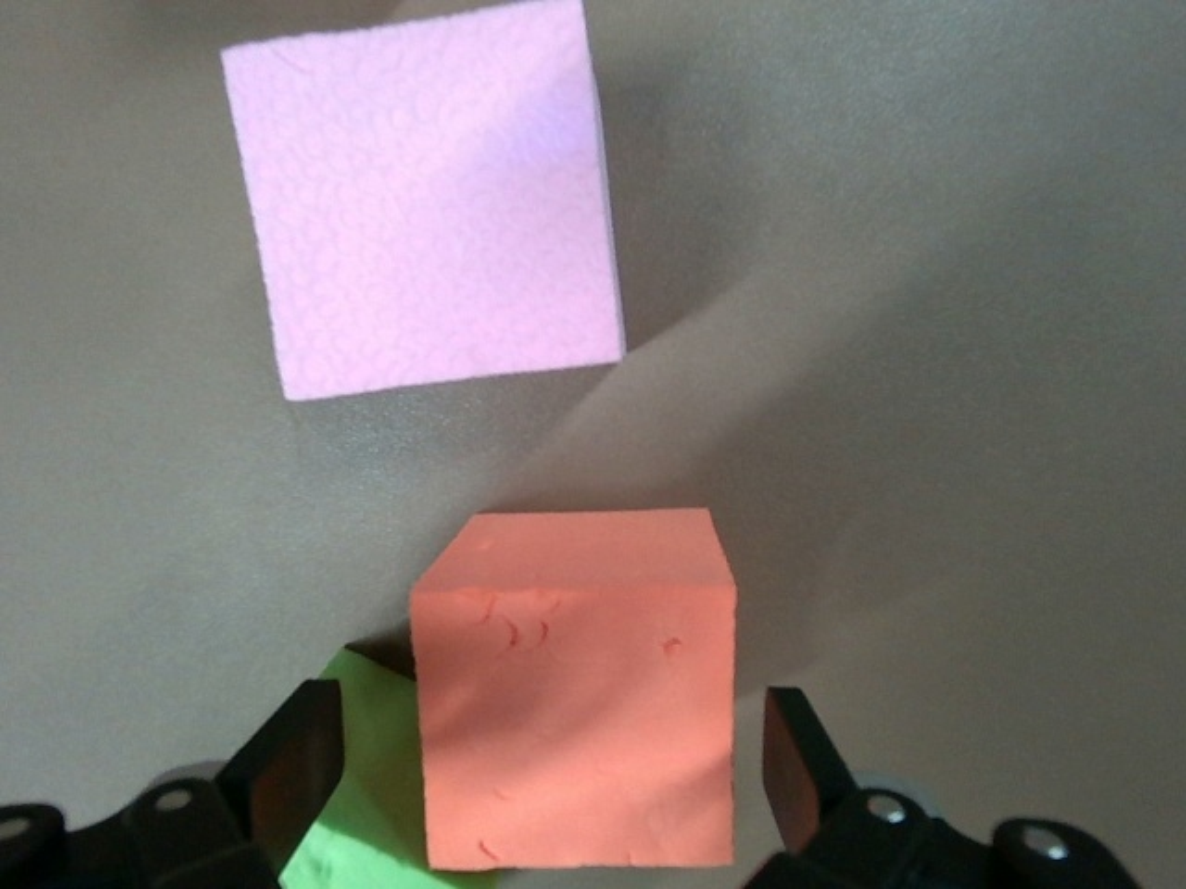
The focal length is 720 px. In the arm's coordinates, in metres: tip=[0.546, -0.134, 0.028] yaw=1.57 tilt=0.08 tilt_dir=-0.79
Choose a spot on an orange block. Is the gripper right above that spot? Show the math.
Orange block: at (575, 630)
Where the gripper would land: (553, 723)
Gap right in the image ≈ 0.008 m
Gap up in the image ≈ 0.032 m
Image right, in the arm's axes = (cos(yaw), sin(yaw)) = (cos(1.57), sin(1.57)) = (0.001, 1.000)
Image up, in the arm's axes = (-sin(yaw), cos(yaw)) = (-1.000, 0.001)
Move = gap right × image right + gap up × image up = 0.008 × (0.001, 1.000) + 0.032 × (-1.000, 0.001) = (-0.032, 0.008) m
Goal = tip + move = (0.546, -0.134) + (-0.032, 0.008) = (0.514, -0.126) m
Distance to move = √((-0.032)² + 0.008²) = 0.033 m
Lined up (within 0.02 m)? 0.033 ≥ 0.02, so no
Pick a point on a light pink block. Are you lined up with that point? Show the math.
Light pink block: at (427, 167)
Where the gripper would land: (553, 723)
Gap right in the image ≈ -0.014 m
Gap up in the image ≈ 0.115 m
Image right, in the arm's axes = (cos(yaw), sin(yaw)) = (cos(1.57), sin(1.57)) = (0.001, 1.000)
Image up, in the arm's axes = (-sin(yaw), cos(yaw)) = (-1.000, 0.001)
Move = gap right × image right + gap up × image up = -0.014 × (0.001, 1.000) + 0.115 × (-1.000, 0.001) = (-0.115, -0.014) m
Goal = tip + move = (0.546, -0.134) + (-0.115, -0.014) = (0.431, -0.148) m
Distance to move = √((-0.115)² + (-0.014)²) = 0.116 m
Lined up (within 0.02 m)? 0.116 ≥ 0.02, so no
